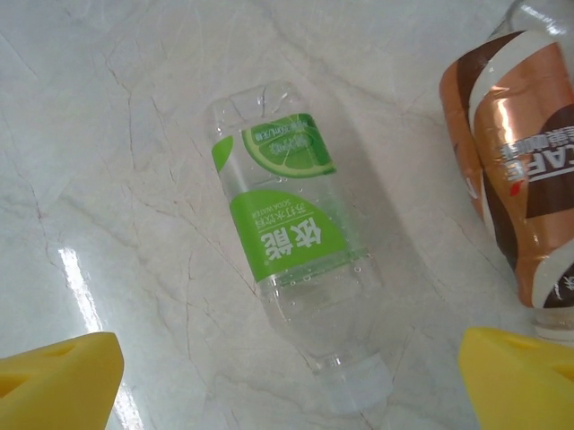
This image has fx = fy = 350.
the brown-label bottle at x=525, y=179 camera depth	16cm.
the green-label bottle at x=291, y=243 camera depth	15cm.
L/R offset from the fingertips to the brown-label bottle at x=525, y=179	11cm right.
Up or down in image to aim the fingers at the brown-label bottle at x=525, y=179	Up.
